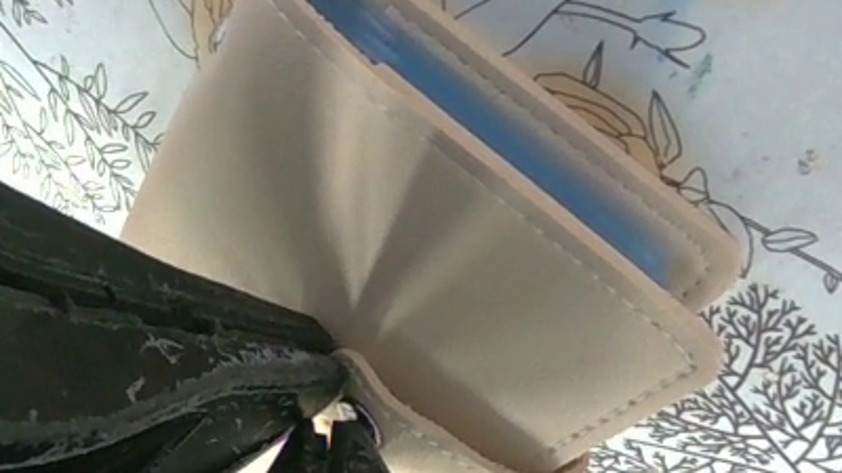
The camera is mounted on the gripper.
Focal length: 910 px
What's the span of the card holder @ (x=382, y=186) along its longest direction? (Unit: cm) A rough figure will do. Don't use digits. Answer: Eight centimetres.
